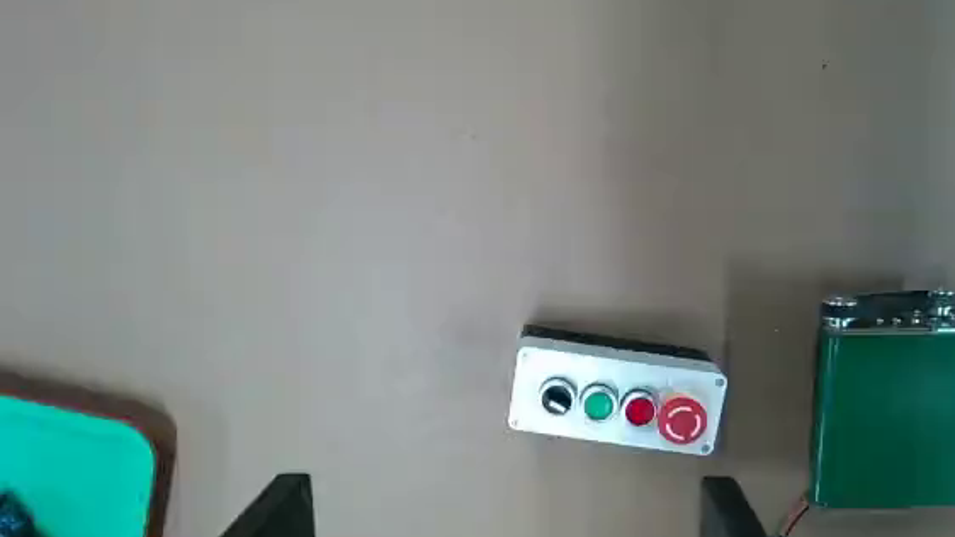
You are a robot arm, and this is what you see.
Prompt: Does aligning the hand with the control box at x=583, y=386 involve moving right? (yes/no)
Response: Yes.

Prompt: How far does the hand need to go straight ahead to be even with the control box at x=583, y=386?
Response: 36.6 cm.

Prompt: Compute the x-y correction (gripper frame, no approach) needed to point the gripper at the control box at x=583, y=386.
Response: Right 3.2 cm, down 8.7 cm.

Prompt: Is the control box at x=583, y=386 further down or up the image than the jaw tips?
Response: Up.

